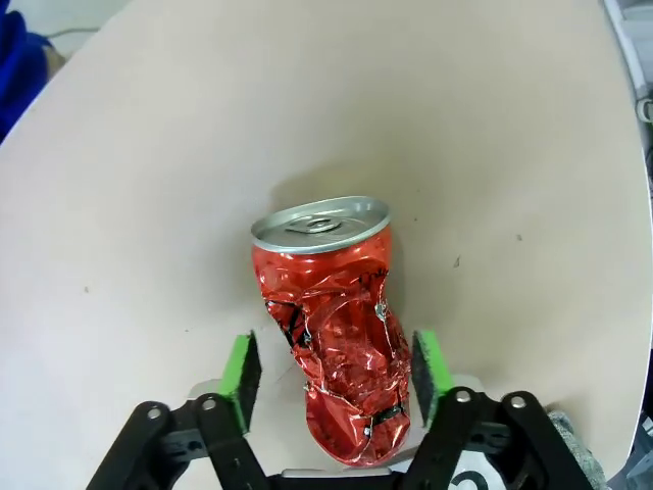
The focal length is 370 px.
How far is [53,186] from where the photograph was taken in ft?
0.493

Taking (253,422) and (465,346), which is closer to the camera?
(465,346)

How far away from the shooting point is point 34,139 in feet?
0.457

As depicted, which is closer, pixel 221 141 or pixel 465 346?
pixel 221 141

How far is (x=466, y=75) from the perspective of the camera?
5.27 inches

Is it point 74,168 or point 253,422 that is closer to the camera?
point 74,168

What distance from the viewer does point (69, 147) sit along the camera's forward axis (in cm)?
14.3

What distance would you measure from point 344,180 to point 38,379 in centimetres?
26.6

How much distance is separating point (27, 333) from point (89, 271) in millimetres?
93

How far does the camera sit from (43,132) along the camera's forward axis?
139 millimetres

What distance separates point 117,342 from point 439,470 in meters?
0.189

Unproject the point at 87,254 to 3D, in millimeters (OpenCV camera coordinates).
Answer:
(-126, 1, 166)

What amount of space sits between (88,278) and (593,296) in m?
0.289

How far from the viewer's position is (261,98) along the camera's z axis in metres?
0.138

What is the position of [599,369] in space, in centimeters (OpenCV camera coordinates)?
(19.5, 8.3, 20.4)

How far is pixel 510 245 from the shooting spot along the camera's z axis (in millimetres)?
165

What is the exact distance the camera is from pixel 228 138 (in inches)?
5.70

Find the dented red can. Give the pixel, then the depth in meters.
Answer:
(332, 327), 0.134 meters
